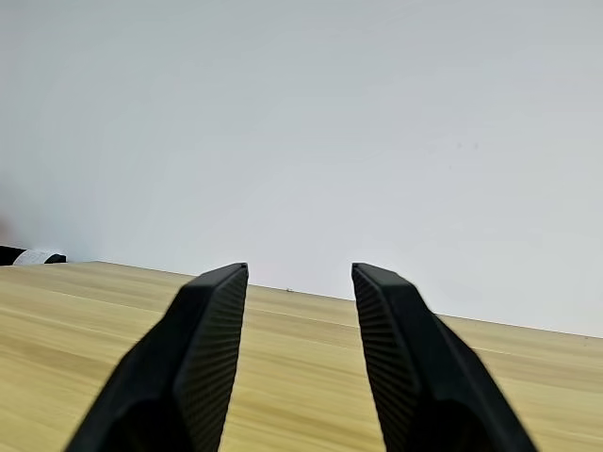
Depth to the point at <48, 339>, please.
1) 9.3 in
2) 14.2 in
2)
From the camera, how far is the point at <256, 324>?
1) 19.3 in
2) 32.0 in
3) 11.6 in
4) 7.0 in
1)
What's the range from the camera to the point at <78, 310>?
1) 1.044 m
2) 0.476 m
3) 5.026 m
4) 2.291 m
2)
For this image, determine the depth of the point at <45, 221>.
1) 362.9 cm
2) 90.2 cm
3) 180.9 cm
2)
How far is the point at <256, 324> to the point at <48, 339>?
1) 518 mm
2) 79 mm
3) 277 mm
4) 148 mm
3)
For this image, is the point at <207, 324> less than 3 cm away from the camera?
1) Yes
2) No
2)
